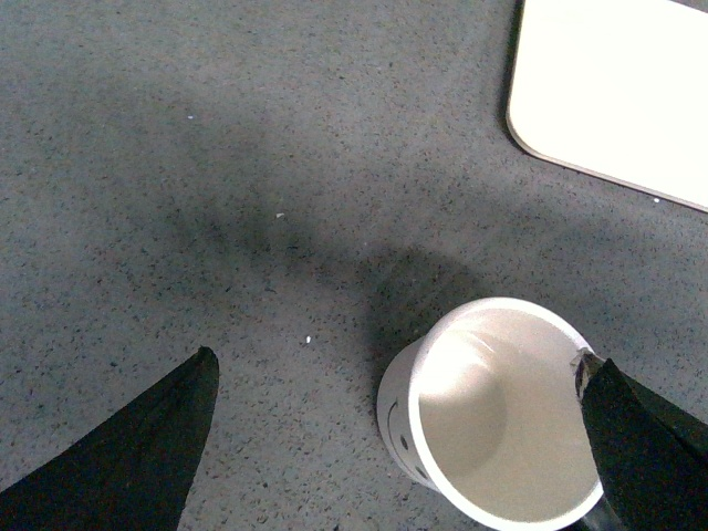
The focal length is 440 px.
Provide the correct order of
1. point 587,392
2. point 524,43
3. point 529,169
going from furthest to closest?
1. point 524,43
2. point 529,169
3. point 587,392

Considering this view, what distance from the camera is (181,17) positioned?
31.7 cm

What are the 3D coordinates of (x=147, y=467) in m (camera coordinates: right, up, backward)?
(-0.034, -0.033, -0.073)

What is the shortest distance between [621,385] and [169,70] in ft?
1.052

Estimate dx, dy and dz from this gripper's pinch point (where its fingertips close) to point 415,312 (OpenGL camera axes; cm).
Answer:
(2.9, -0.3, -16.8)

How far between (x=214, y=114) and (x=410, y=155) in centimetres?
13.5

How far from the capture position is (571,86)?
0.355 meters

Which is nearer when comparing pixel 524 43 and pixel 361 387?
pixel 361 387

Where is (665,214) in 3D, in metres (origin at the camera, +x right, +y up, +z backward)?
(0.234, 0.044, -0.328)

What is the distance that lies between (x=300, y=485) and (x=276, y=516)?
1.9cm

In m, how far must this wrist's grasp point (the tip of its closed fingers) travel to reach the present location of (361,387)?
0.157

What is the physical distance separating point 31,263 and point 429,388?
0.232m

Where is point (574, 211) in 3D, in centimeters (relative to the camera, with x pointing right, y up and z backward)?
(15.8, 4.3, -31.4)

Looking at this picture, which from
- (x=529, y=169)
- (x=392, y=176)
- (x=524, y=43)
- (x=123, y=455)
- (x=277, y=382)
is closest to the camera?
(x=123, y=455)

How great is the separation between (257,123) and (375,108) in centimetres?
8.5

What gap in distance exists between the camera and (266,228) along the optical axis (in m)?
0.270

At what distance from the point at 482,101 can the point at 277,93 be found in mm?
154

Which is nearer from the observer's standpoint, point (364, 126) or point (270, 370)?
point (270, 370)

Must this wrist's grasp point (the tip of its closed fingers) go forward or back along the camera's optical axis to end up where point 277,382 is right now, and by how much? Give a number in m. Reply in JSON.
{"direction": "forward", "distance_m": 0.143}

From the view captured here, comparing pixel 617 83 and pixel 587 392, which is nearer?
pixel 587 392

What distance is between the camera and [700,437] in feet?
0.238

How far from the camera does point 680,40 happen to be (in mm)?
402

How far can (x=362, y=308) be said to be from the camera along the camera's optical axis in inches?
10.45

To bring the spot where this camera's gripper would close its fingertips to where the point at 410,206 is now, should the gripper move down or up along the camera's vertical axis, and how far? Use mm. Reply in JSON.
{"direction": "up", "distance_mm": 65}

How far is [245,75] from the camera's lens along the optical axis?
30.7 cm

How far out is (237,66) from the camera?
1.013 feet

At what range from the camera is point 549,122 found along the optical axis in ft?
1.104
